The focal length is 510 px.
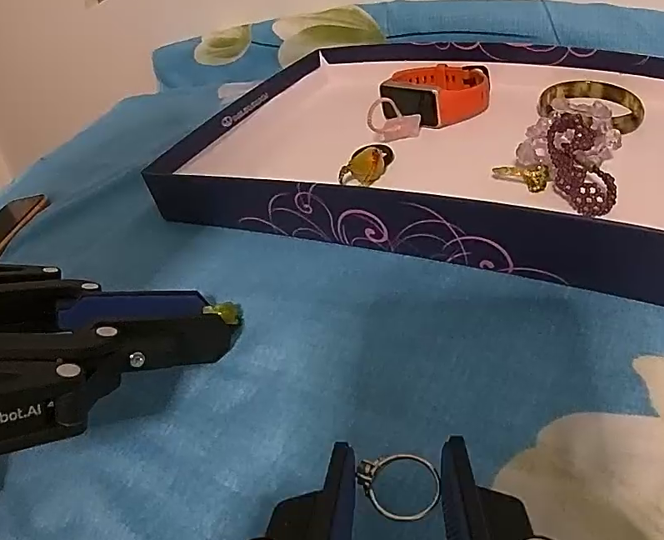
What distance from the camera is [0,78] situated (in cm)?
90.1

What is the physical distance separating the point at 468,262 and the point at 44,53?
0.893m

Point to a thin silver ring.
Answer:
(405,489)

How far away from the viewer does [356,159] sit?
0.827 feet

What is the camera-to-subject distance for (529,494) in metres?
0.116

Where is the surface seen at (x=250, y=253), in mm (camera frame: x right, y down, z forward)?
(-38, -8, 234)

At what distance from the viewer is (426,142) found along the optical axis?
0.272m

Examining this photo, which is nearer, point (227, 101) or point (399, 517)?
point (399, 517)

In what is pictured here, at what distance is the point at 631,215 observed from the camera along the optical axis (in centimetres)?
18.7

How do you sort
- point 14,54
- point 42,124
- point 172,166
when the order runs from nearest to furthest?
point 172,166
point 14,54
point 42,124

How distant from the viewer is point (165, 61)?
1.905ft

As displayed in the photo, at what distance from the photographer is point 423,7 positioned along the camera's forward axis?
1.278 ft

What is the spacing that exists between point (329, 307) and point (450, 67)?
0.205 meters

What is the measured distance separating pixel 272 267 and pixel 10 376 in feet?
0.411

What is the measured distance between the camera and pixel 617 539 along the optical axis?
9.8cm

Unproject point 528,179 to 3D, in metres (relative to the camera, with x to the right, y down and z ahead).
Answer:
(0.087, -0.042, 0.216)

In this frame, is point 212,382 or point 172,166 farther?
point 172,166

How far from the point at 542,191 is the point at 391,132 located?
97 millimetres
